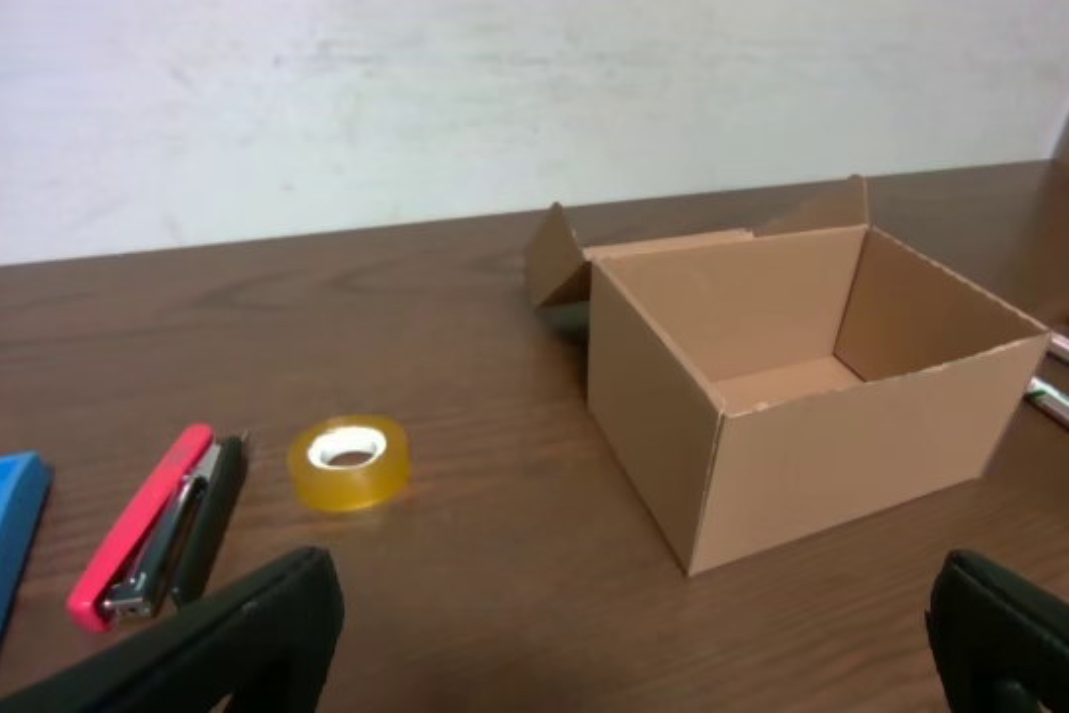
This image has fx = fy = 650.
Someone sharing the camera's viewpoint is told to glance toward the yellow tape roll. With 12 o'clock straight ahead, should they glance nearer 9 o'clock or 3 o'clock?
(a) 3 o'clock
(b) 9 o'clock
b
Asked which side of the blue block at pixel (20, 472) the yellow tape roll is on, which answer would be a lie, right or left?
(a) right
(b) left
b
